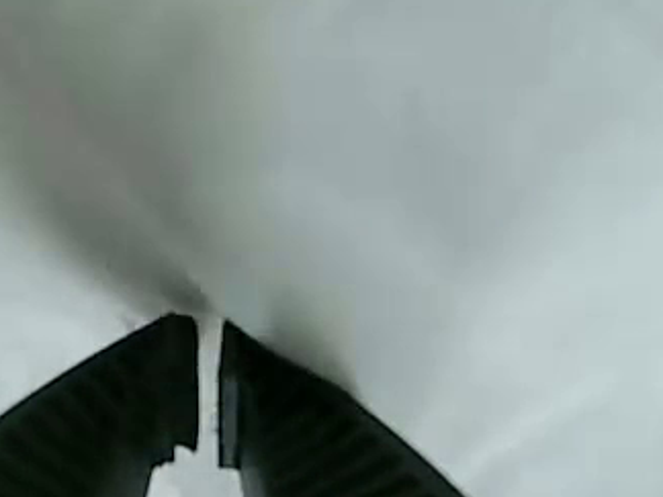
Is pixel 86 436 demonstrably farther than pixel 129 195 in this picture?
No

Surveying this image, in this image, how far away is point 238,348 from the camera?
132 millimetres

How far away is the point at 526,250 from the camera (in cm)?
13.5

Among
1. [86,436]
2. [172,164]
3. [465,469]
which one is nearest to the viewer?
[86,436]

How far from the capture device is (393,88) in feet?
0.403

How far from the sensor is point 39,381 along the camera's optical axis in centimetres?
14.5

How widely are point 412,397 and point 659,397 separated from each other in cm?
3.7

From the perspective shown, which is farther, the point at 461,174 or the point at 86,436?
the point at 461,174

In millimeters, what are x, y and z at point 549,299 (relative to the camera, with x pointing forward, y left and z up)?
(139, -32, -7)

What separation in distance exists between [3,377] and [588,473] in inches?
3.71

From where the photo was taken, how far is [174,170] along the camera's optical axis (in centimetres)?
12.7

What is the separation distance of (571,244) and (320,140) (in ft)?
0.129

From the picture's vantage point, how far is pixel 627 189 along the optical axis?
131 millimetres

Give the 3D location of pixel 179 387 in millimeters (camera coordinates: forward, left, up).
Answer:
(126, 21, -19)

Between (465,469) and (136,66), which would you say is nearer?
(136,66)

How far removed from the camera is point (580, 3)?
0.387 ft

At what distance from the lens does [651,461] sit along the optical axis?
15.2cm

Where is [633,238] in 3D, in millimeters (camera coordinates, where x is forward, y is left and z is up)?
(135, -42, 2)

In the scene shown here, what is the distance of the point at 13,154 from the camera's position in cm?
12.6

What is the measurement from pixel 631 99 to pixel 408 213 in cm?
3.3

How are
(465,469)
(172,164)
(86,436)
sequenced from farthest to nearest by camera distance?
(465,469)
(172,164)
(86,436)

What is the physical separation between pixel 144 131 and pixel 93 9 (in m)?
0.018
